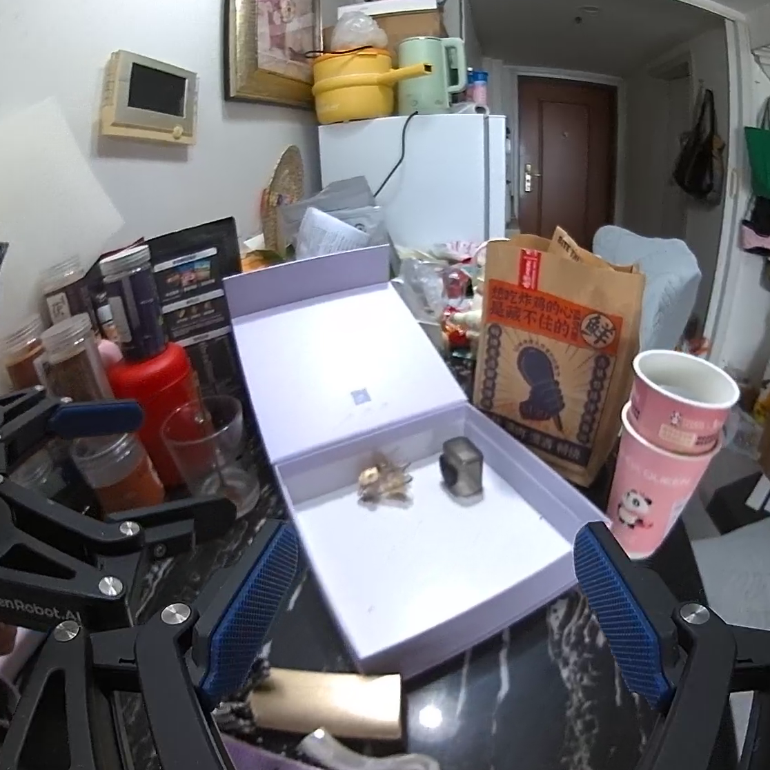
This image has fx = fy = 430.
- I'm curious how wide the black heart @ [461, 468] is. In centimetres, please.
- 4.3 cm
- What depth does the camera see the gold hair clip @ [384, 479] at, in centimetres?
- 41.5 cm
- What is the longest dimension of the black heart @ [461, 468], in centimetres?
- 7.0 cm
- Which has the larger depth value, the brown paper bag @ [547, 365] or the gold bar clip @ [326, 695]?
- the brown paper bag
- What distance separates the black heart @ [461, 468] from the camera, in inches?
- 16.1 in
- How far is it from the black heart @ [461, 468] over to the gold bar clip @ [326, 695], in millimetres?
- 246 mm
